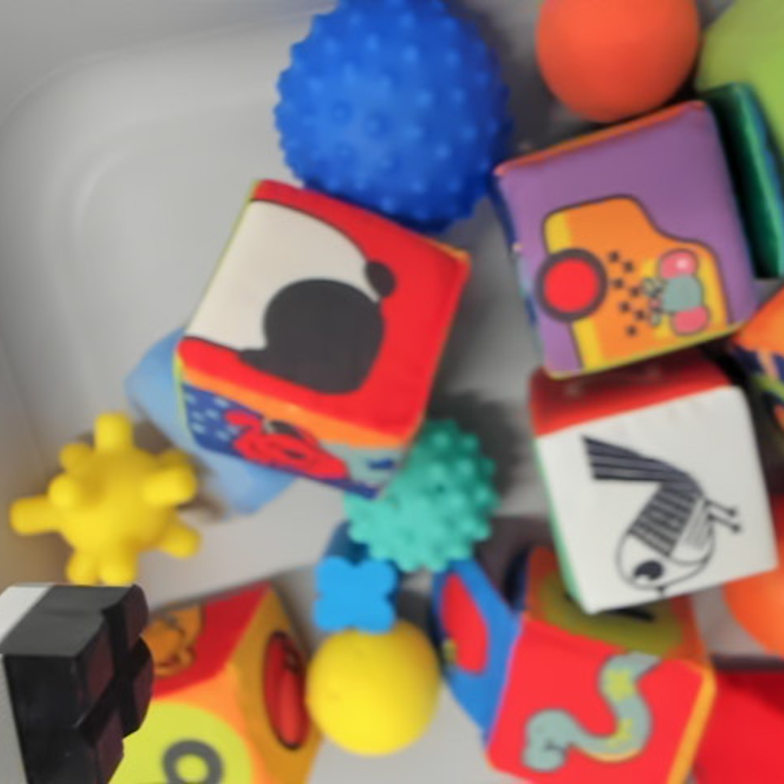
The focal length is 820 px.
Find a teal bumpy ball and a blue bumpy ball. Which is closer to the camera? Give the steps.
Teal bumpy ball: pixel (427, 521), depth ≈ 33.6 cm
Blue bumpy ball: pixel (394, 123), depth ≈ 27.5 cm
Compare the depths: 27.5 < 33.6
Answer: blue bumpy ball
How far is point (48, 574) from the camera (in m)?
0.37
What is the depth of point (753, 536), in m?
0.32
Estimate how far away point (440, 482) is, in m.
0.34
